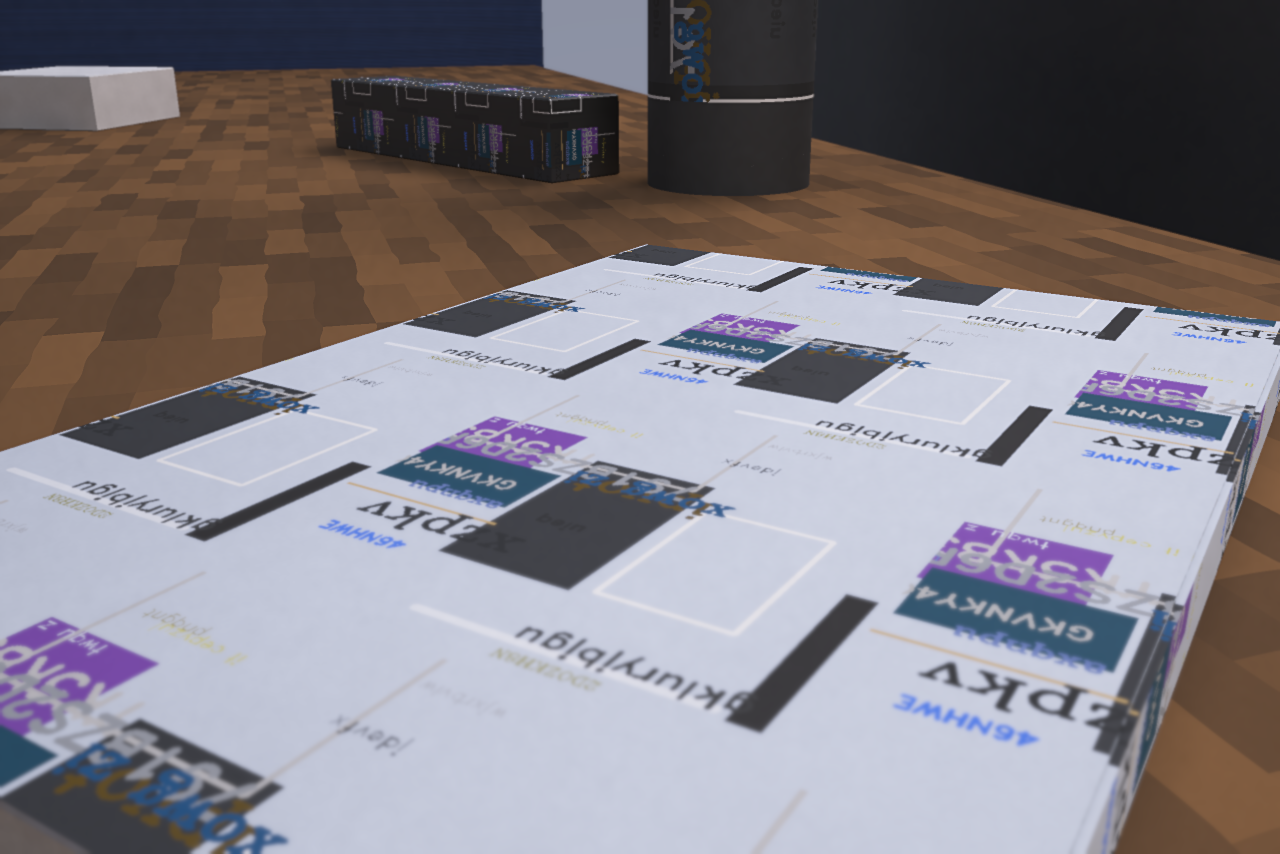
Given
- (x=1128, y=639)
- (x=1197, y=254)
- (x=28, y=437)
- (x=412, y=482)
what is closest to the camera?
(x=1128, y=639)

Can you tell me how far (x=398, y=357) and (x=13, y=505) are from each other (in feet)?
0.27

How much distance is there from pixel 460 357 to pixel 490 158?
374 millimetres

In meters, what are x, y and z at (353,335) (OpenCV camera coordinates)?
(-0.075, -0.024, 0.310)

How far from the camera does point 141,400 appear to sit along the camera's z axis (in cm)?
26.0

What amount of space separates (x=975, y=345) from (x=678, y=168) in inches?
12.02

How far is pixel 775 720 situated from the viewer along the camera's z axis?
117 millimetres

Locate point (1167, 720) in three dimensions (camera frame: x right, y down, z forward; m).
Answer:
(0.065, 0.036, 0.145)

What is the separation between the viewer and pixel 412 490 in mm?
172

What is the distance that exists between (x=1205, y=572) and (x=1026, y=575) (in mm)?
33

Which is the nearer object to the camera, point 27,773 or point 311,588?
point 27,773

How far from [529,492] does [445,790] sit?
6.8 centimetres

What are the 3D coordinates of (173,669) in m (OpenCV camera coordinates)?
(-0.050, 0.026, 0.127)

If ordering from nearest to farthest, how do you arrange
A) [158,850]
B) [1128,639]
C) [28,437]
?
[158,850], [1128,639], [28,437]

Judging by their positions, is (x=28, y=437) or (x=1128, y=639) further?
(x=28, y=437)

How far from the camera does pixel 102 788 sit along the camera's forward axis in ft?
0.35

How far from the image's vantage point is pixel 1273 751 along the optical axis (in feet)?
0.46

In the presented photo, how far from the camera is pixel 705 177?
522 mm

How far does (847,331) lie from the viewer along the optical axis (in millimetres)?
253

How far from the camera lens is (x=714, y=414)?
8.00 inches

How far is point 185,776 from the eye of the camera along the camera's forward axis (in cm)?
10.9

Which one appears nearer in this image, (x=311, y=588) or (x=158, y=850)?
(x=158, y=850)

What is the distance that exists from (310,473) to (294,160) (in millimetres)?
504
